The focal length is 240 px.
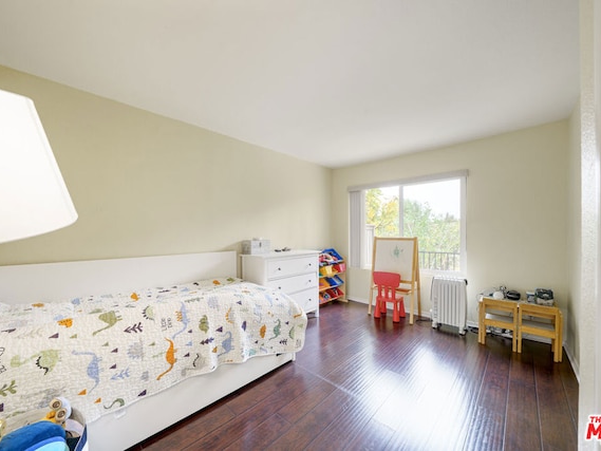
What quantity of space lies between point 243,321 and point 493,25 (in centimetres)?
252

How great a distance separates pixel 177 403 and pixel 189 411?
111 millimetres

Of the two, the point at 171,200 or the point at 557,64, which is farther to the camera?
the point at 171,200

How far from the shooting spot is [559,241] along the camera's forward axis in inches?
105

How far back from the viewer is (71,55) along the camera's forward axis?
1642 mm

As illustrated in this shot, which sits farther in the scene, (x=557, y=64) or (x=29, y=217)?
(x=557, y=64)

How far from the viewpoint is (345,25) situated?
1.42m

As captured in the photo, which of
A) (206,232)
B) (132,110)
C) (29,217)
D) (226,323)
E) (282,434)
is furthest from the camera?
(206,232)

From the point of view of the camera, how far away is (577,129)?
2.18m

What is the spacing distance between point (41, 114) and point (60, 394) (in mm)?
1994

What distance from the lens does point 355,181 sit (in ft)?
14.0

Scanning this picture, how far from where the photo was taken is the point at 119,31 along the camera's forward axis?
145 centimetres

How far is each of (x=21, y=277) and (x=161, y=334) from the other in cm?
125

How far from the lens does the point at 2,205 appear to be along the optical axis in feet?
1.63

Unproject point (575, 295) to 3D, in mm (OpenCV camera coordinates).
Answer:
(2513, 639, 2262)

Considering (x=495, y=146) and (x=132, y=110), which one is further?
(x=495, y=146)

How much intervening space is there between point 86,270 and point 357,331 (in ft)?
9.31

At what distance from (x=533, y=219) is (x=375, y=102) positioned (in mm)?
2288

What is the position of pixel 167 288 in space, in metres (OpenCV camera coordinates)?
(-1.31, 0.62, 2.39)

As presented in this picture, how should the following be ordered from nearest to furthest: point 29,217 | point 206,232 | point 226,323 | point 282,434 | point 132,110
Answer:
point 29,217 < point 282,434 < point 226,323 < point 132,110 < point 206,232

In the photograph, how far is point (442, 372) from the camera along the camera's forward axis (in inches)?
84.7

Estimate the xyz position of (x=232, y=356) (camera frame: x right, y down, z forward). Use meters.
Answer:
(-0.51, 0.98, 1.82)

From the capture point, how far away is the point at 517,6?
1.30m
